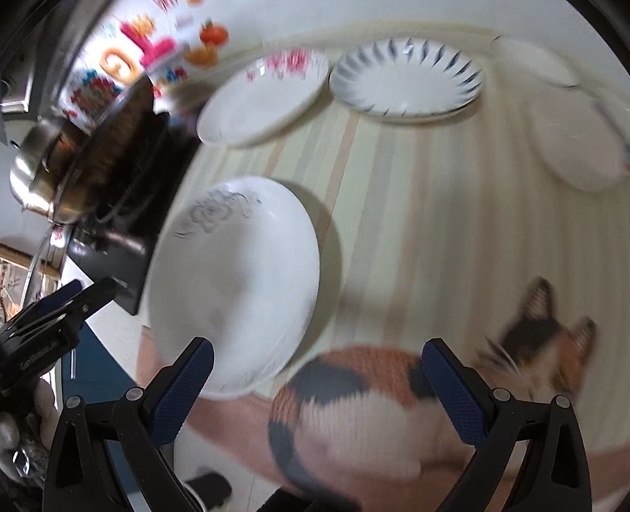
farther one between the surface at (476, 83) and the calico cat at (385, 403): The surface at (476, 83).
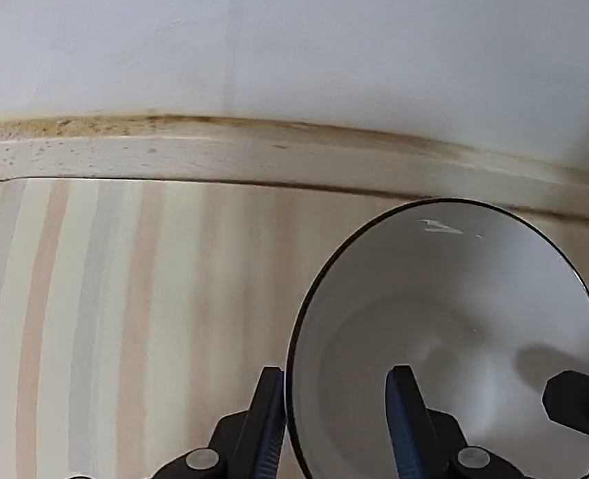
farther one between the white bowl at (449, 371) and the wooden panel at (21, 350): The wooden panel.
